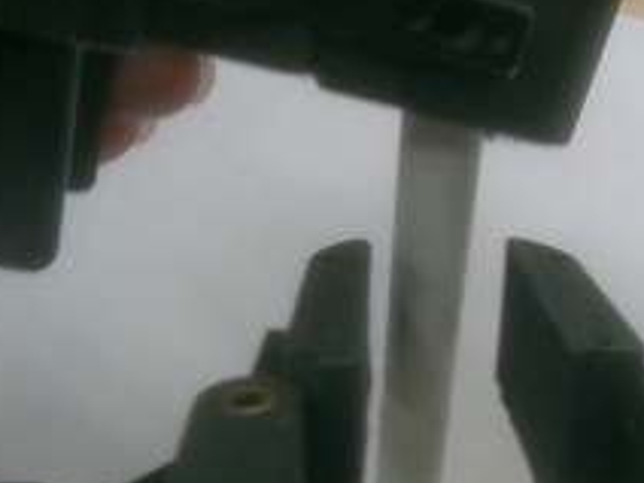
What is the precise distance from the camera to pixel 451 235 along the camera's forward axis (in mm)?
114

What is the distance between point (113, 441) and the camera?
0.187 metres

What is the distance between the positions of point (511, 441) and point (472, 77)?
0.133 m

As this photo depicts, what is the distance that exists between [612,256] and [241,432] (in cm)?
18.7

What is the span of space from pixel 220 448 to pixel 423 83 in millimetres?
50

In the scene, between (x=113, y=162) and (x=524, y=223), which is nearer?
(x=524, y=223)

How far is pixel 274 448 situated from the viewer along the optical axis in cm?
8.1

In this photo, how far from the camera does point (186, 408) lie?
19.4 cm

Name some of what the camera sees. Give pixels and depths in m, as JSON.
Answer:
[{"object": "pen", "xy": [426, 341], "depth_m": 0.125}]

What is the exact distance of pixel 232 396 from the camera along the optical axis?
9.3cm

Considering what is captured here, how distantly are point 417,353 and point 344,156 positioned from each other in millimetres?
171

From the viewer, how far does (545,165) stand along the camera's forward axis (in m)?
0.275

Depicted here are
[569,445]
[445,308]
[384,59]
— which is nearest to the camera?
[384,59]

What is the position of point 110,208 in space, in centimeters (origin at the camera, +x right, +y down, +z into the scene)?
(-8.1, -1.3, 26.5)

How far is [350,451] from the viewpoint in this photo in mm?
96

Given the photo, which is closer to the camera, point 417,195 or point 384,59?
point 384,59

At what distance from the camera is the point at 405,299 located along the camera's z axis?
12.2 centimetres

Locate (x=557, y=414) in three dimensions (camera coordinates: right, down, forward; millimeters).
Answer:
(35, 25, 94)
